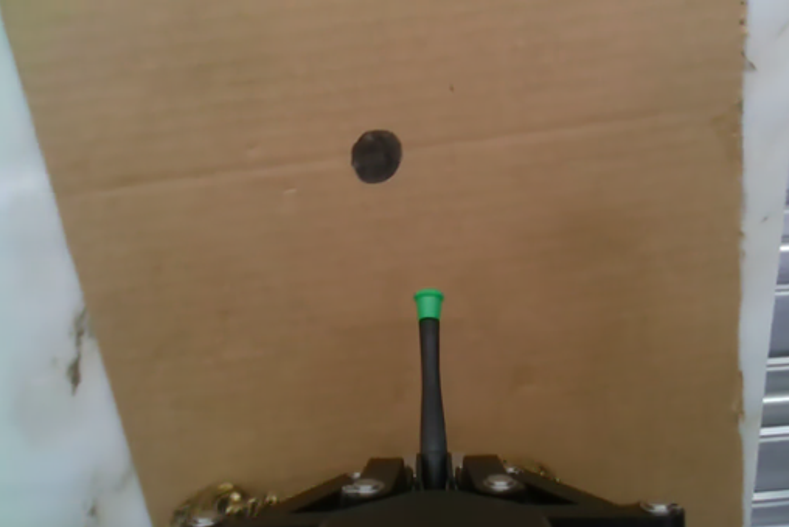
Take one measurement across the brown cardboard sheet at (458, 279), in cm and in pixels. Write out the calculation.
Actual span ≈ 29.3 cm
Edge pixels: (81, 279), (738, 279)
Apparent span = 738 − 81 = 657 px
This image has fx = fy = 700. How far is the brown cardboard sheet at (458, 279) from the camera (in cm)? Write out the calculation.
Distance from the camera = focal length × actual span / apparent span = 700 × 29.3 / 657 = 31.2 cm
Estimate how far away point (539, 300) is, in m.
0.319
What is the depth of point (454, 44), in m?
0.282
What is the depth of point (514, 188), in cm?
30.2
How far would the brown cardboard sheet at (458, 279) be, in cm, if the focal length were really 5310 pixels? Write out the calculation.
Distance from the camera = focal length × actual span / apparent span = 5310 × 29.3 / 657 = 236.8 cm
